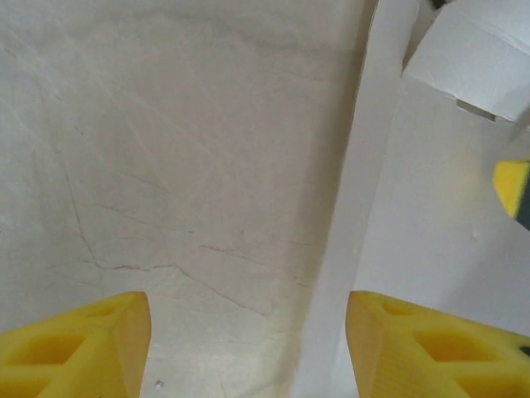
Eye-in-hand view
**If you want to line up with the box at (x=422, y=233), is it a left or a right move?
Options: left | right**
right

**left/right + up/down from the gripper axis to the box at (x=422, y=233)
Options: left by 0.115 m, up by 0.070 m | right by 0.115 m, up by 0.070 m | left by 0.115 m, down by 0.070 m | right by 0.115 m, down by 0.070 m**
right by 0.115 m, down by 0.070 m

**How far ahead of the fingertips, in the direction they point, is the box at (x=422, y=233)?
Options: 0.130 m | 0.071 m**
0.130 m

